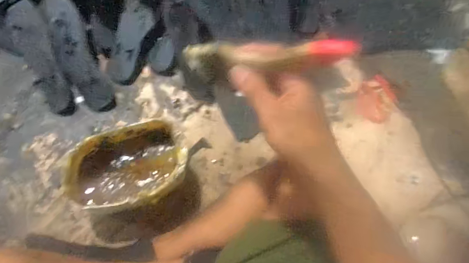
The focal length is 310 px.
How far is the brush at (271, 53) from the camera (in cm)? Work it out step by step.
Edge pixels: (183, 57), (359, 52)
Actual size across the view ≈ 17.5 cm
Size in pixels = √((359 - 183)² + (57 - 52)²) = 176 px
Depth = focal length × actual size / size in pixels = 310 × 17.5 / 176 = 30.8 cm
